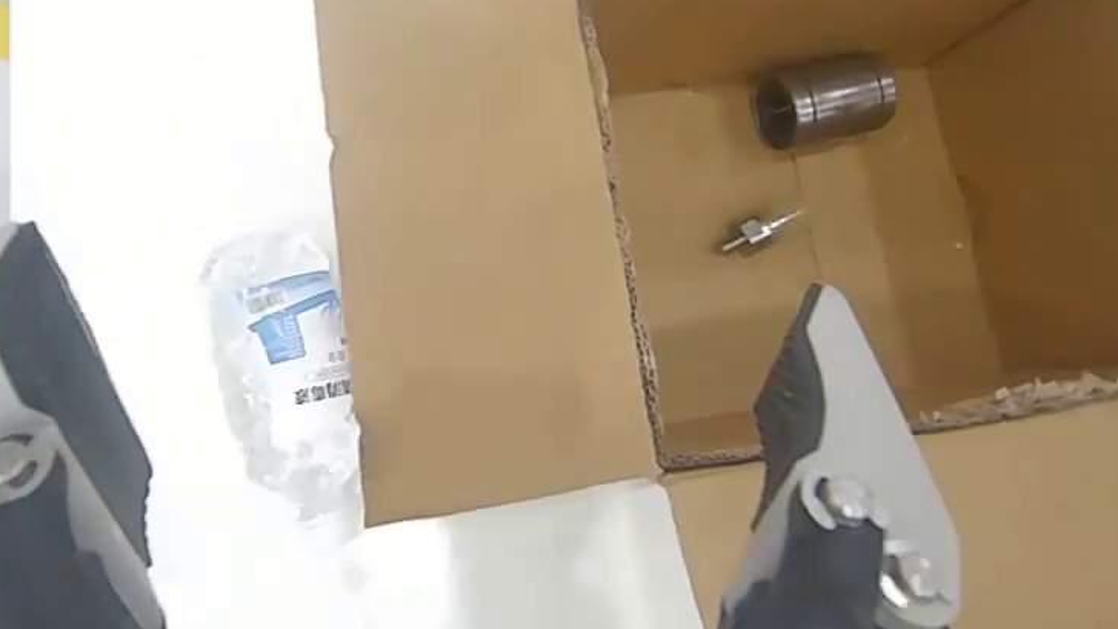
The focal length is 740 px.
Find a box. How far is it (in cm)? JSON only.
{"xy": [905, 219], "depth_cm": 49.3}
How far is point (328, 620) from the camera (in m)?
0.427
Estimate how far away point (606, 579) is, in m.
0.442
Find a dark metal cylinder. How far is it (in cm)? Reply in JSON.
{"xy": [826, 106], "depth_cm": 45.1}
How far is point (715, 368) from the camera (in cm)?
46.7
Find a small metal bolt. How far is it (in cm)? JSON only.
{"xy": [760, 231], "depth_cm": 46.2}
